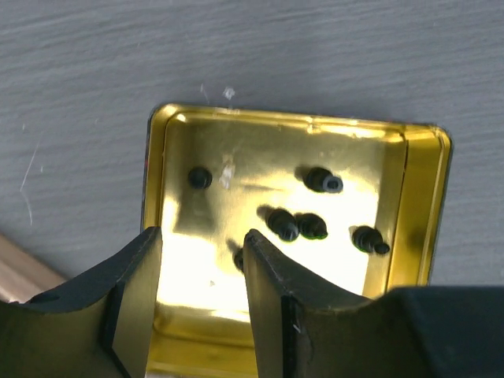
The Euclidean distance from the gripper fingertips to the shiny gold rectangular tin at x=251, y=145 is 11.4 cm.
